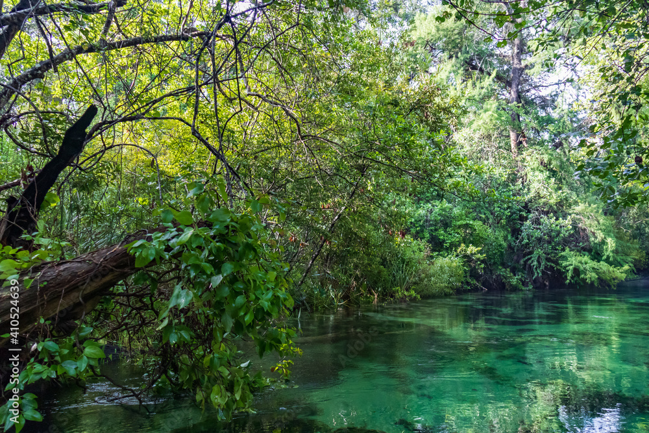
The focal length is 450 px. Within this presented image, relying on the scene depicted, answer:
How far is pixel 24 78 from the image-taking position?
13.2 ft

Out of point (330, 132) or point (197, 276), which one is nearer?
point (197, 276)

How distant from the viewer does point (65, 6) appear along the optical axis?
301cm

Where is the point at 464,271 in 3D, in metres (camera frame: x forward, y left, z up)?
(15.17, -4.74, -1.85)

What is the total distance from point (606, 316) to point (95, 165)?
32.8 ft

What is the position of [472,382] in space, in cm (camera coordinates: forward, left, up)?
(457, -151, -170)

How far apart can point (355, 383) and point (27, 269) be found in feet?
10.6

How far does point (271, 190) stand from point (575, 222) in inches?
584

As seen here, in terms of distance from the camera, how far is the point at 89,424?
3.38 meters

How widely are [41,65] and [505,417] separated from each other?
16.7 feet

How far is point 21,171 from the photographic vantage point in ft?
9.11

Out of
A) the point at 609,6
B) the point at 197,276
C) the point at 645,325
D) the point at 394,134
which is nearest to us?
the point at 197,276

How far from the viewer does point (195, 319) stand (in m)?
2.92

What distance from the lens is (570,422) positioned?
3.44m

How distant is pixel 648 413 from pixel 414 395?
189cm

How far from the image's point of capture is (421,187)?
609 cm

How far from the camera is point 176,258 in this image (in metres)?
2.25

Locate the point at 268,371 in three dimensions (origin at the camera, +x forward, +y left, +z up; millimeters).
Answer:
(4887, 613, -1693)

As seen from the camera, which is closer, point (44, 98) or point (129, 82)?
point (44, 98)

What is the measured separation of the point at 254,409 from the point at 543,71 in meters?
17.2

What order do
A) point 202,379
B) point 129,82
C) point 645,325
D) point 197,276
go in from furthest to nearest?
point 645,325 > point 129,82 > point 202,379 > point 197,276

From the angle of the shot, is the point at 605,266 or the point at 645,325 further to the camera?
the point at 605,266

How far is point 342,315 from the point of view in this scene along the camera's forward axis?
9.12 meters
